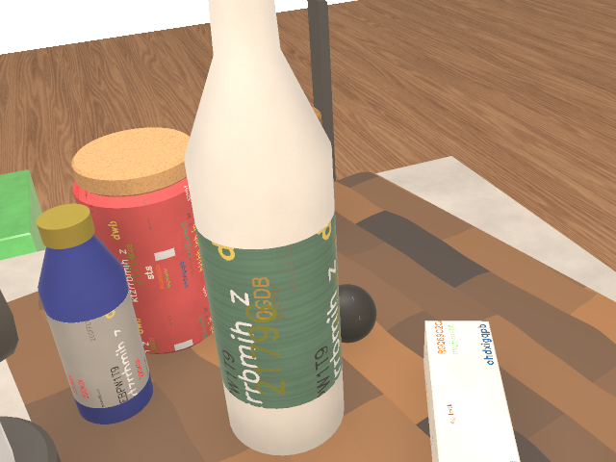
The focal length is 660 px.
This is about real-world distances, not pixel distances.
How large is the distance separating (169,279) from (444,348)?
0.620 feet

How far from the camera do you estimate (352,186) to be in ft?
2.31

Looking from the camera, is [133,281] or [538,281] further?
[538,281]

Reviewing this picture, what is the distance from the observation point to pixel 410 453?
40.1 centimetres

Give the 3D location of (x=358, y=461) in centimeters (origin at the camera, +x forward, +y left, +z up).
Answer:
(39.8, -3.0, -13.8)

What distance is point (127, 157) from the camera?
0.44m

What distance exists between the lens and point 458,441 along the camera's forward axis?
0.36 m

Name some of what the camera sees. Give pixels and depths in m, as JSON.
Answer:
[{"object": "jar", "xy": [148, 230], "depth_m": 0.432}, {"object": "bottle", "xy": [91, 318], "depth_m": 0.393}, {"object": "ball", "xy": [355, 313], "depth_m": 0.465}]

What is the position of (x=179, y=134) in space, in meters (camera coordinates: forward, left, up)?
(0.468, 0.091, 0.068)

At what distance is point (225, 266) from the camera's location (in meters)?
0.34

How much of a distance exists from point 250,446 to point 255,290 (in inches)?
4.89

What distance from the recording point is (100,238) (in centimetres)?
44.0

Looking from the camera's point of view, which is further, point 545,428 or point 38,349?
point 38,349

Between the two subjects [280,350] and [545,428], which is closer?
[280,350]

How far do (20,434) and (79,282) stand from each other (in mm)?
96

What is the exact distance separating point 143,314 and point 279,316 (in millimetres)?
154

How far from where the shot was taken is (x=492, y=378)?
397 mm

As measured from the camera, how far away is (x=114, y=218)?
427 millimetres
